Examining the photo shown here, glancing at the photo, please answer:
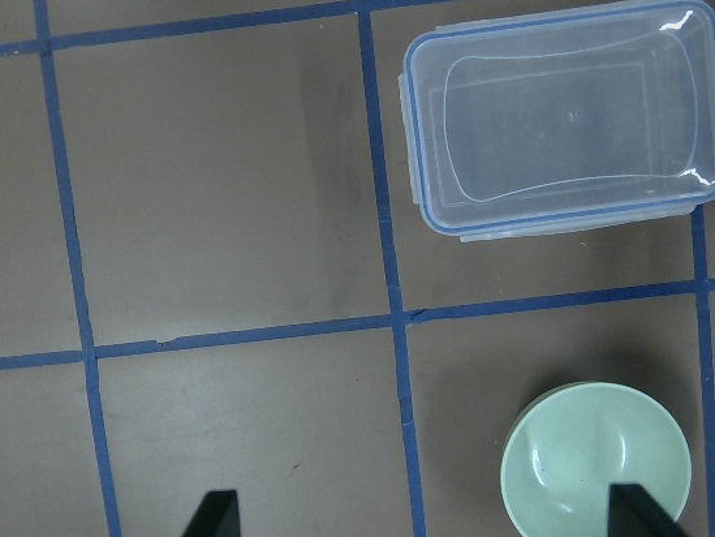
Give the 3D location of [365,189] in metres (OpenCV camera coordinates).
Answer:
(0.006, -0.061, 0.468)

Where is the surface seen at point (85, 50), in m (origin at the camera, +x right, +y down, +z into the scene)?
(-0.206, -0.166, 0.468)

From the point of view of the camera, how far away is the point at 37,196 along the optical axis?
47.7 centimetres

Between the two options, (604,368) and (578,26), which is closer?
(578,26)

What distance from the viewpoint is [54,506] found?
495mm

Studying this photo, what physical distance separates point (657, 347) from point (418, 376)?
0.188 m

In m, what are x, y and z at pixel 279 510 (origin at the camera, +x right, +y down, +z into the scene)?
(-0.063, 0.196, 0.488)

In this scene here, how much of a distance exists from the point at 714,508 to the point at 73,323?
21.00 inches

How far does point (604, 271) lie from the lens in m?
0.465

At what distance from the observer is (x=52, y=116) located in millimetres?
473

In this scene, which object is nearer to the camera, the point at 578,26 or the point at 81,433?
the point at 578,26

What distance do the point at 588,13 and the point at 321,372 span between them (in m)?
0.314

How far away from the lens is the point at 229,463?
1.597 feet

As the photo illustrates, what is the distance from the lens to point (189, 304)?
47.9 cm

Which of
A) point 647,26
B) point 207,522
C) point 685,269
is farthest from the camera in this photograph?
point 685,269

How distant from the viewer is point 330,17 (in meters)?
0.460

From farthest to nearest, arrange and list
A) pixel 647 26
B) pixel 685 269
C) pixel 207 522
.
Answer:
pixel 685 269 → pixel 647 26 → pixel 207 522

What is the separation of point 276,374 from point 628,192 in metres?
0.288

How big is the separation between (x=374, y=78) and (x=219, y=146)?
5.08 inches

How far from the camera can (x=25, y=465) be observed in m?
0.493

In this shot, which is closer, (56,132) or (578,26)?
(578,26)

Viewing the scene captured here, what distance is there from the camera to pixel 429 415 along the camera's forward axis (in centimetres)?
47.8

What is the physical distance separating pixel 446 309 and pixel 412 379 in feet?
0.203
